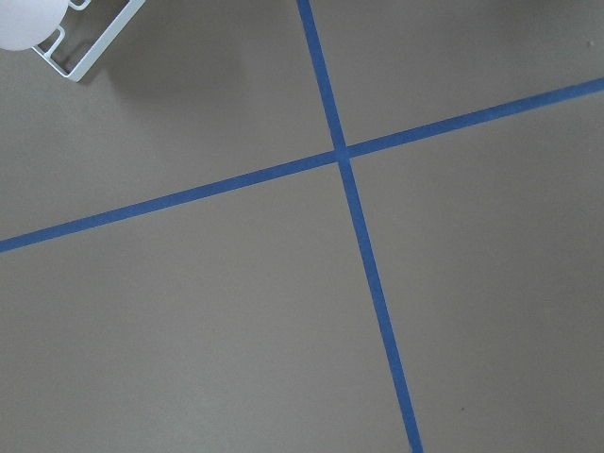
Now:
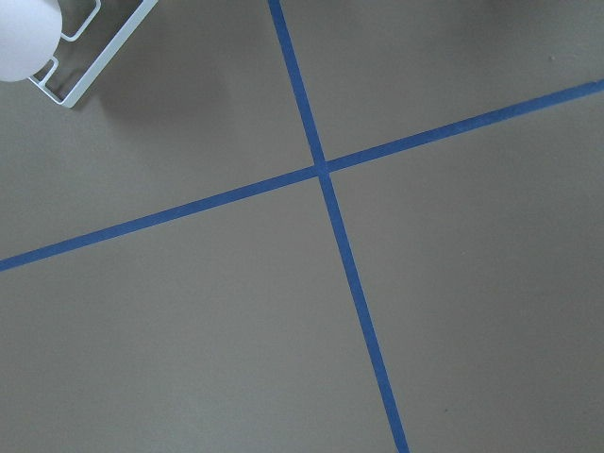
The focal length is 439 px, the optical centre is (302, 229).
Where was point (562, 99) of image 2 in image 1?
[599, 87]
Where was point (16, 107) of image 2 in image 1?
[19, 79]
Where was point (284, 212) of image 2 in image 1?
[301, 199]
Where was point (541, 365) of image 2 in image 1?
[564, 366]
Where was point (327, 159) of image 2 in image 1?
[347, 143]
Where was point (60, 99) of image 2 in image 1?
[66, 72]
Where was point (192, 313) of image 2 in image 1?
[202, 302]
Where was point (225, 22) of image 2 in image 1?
out of view
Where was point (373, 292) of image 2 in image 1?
[391, 285]
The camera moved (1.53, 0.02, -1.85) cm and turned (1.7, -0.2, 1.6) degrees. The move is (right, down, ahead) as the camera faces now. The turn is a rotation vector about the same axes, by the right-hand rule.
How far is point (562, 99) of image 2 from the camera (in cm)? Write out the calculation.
Match in image 1: (599, 87)
Lens distortion: small
Corrected for the turn = (599, 87) rotated by (-1.7, 0.2, -1.6) degrees = (595, 93)
Disparity in x = 595 − 562 = 33 px
Pixels from centre = 595 − 302 = 293 px
Depth = (focal length × move right − pixels from centre × move ahead) ÷ disparity = (439 × 1.53 − 293 × (-1.85)) ÷ 33 = (671.67 − (-542.05)) ÷ 33 = 1213.72 ÷ 33 = 36.8 cm
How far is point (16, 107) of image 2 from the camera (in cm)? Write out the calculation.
Match in image 1: (19, 79)
Lens distortion: small
Corrected for the turn = (19, 79) rotated by (-1.7, 0.2, -1.6) degrees = (20, 102)
Disparity in y = 102 − 107 = -5 px, too small to triangulate
Estimated depth ≈ 40.2 cm
